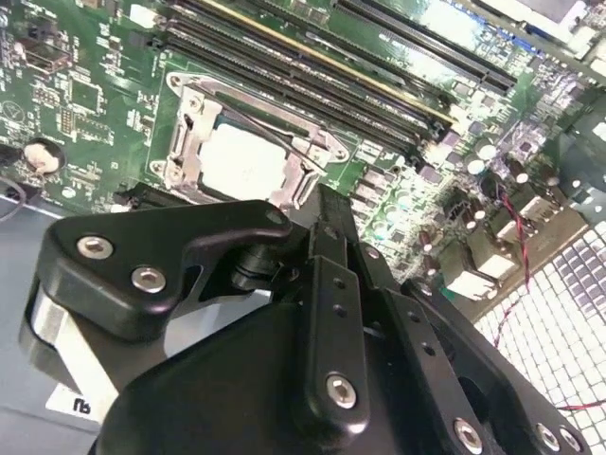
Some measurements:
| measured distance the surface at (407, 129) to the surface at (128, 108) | 15.2 cm |
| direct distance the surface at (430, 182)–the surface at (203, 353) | 18.1 cm |
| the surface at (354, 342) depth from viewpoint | 7.5 cm |
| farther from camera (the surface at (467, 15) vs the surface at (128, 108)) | The surface at (128, 108) |
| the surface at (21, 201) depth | 23.7 cm |
